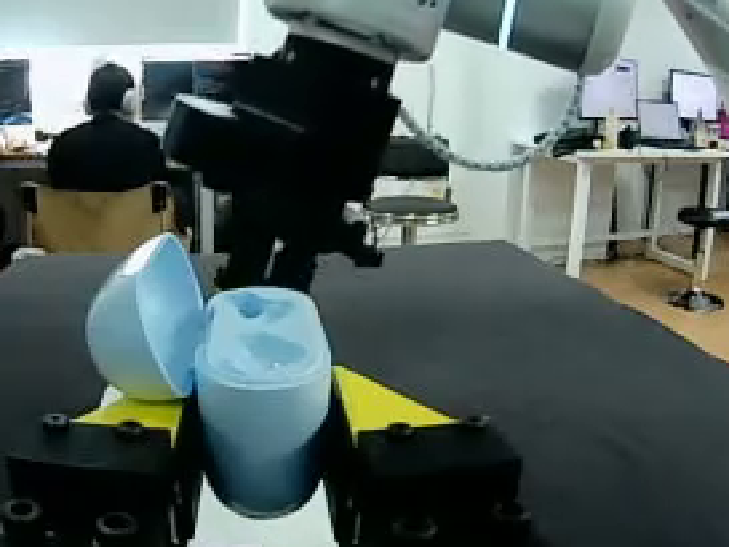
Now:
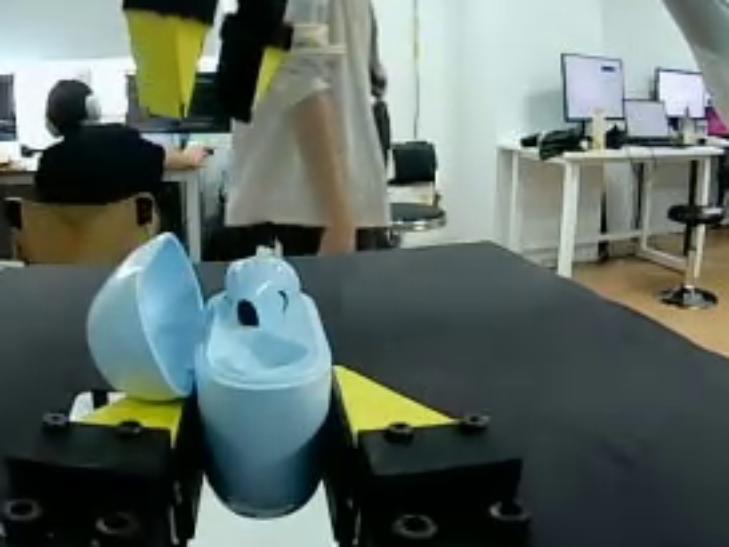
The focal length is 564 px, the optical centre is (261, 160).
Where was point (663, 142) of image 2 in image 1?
[675, 144]
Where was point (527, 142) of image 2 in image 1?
[540, 140]
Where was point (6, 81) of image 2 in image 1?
[22, 66]
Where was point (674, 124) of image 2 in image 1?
[686, 125]
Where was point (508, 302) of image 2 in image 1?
[519, 303]
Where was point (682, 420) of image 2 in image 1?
[682, 425]
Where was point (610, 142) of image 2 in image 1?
[622, 142]
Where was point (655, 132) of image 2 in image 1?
[667, 133]
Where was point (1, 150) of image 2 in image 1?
[16, 134]
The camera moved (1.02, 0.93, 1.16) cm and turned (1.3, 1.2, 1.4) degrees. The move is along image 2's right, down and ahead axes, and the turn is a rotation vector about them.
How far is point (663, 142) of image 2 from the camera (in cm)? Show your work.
Same point in image 1: (675, 144)
Lens distortion: too large to triangulate
Depth ≈ 257.9 cm
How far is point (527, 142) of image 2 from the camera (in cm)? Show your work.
Same point in image 1: (540, 140)
Lens distortion: too large to triangulate
Depth ≈ 251.9 cm
